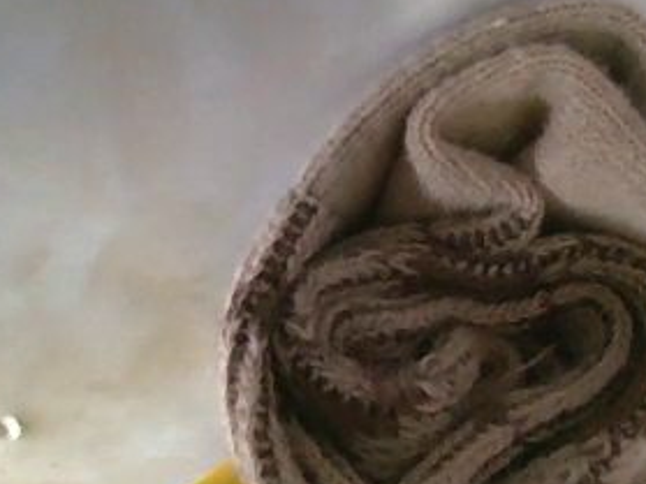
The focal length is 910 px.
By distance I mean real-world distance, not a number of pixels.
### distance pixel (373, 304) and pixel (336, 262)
5 millimetres.

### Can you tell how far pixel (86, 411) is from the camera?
101 millimetres.

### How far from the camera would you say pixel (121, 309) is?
90 millimetres.

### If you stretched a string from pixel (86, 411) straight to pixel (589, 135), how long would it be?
60 millimetres.

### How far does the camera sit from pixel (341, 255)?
82 millimetres.

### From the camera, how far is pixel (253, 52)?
73 millimetres.

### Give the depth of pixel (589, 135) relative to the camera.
81 millimetres.

